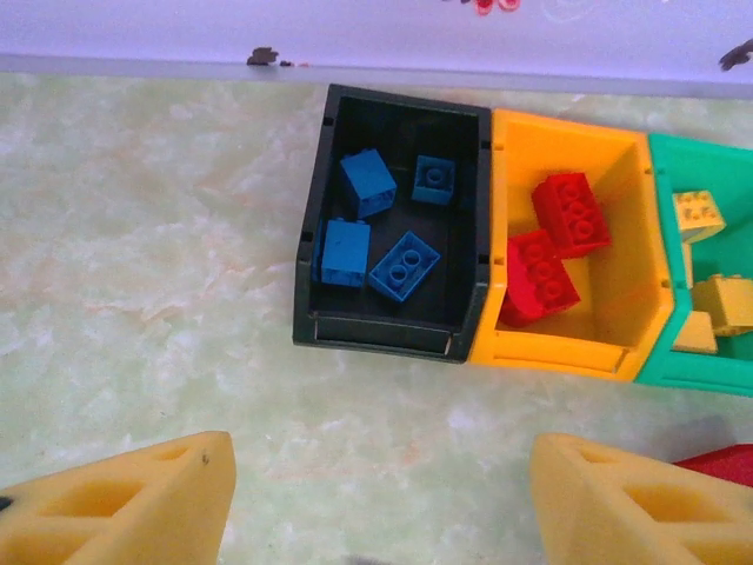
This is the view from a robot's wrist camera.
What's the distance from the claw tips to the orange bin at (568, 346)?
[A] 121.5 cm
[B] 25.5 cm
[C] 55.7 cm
[B] 25.5 cm
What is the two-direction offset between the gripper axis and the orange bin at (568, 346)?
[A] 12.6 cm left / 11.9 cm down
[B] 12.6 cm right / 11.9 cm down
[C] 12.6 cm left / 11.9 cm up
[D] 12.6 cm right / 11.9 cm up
[B] 12.6 cm right / 11.9 cm down
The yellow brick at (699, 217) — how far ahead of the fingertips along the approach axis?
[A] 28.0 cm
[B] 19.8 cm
[A] 28.0 cm
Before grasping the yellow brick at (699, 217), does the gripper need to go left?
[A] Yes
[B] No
[B] No
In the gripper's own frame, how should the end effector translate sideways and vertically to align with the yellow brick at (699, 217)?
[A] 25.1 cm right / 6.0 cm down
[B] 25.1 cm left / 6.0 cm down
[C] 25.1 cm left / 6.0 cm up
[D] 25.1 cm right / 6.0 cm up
[A] 25.1 cm right / 6.0 cm down
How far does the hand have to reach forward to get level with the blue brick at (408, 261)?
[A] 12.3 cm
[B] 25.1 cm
[B] 25.1 cm
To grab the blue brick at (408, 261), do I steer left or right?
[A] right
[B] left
[A] right
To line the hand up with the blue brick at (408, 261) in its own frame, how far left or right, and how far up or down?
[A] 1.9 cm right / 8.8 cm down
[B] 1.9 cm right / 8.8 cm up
[A] 1.9 cm right / 8.8 cm down
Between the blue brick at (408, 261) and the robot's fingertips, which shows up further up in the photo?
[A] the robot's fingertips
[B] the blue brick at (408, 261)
[B] the blue brick at (408, 261)
